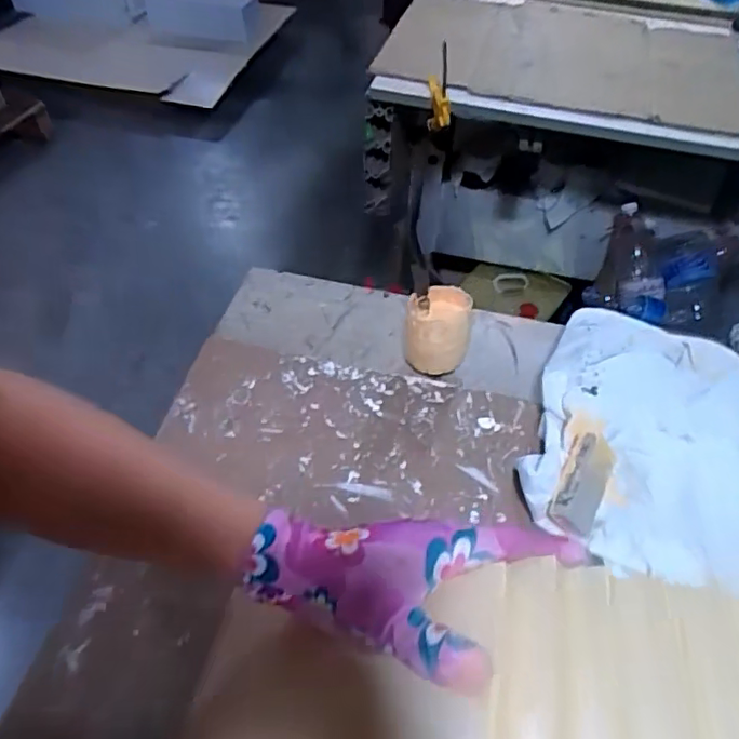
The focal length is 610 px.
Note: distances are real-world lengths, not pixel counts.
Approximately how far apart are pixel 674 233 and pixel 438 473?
44.15 inches

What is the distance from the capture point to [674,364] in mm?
571

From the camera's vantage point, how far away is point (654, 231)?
4.495 feet

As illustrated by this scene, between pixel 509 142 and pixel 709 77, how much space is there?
463 millimetres

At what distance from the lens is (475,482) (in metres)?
0.49

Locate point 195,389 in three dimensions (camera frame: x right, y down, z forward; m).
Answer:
(-0.156, 0.018, 0.542)

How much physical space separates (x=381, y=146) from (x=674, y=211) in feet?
2.54

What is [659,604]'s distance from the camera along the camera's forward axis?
0.31m

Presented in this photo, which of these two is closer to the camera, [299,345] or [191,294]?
[299,345]

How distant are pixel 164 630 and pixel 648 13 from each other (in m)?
1.46

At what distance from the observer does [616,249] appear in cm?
145.6

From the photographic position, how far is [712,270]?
4.287 ft

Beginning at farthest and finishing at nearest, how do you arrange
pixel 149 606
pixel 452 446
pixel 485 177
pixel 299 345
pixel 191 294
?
pixel 191 294, pixel 485 177, pixel 299 345, pixel 452 446, pixel 149 606

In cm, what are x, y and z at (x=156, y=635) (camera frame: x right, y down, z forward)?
(-14.1, 17.6, 40.3)

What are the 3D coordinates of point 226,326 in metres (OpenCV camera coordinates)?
(-0.139, -0.041, 0.590)

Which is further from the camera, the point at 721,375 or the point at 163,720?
the point at 721,375

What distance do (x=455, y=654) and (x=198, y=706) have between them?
174mm

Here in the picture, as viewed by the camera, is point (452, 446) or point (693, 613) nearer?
point (693, 613)

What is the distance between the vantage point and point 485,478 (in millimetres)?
497

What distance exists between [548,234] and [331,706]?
135.9 cm

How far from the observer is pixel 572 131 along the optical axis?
1.02 meters

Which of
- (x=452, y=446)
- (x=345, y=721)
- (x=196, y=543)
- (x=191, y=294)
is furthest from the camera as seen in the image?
(x=191, y=294)

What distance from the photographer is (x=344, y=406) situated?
0.54m
